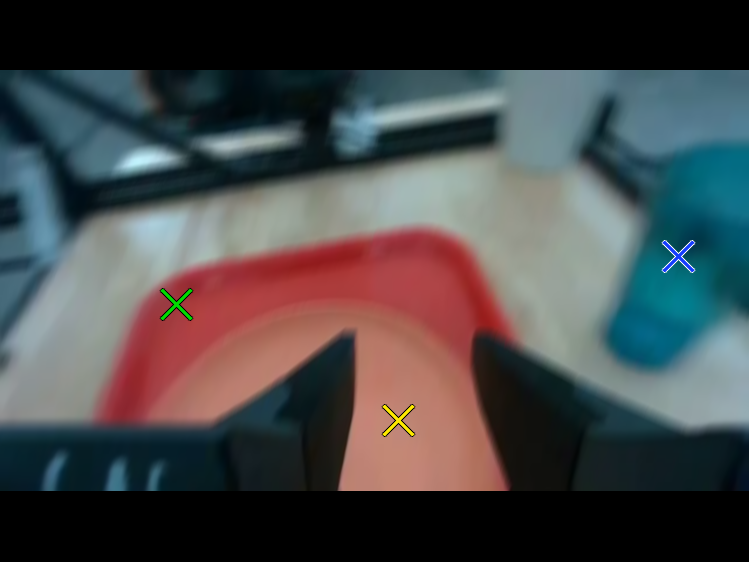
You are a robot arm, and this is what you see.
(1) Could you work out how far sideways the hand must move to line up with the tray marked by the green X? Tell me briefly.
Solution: Around 221 mm to the left.
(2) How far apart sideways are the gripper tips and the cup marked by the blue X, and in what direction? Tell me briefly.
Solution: 182 mm to the right.
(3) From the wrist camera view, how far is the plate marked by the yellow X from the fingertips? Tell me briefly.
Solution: approx 197 mm
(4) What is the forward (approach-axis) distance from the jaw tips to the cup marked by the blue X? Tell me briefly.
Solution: 134 mm or so.
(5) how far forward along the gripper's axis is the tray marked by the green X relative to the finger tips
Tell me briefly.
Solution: That'd be 268 mm.
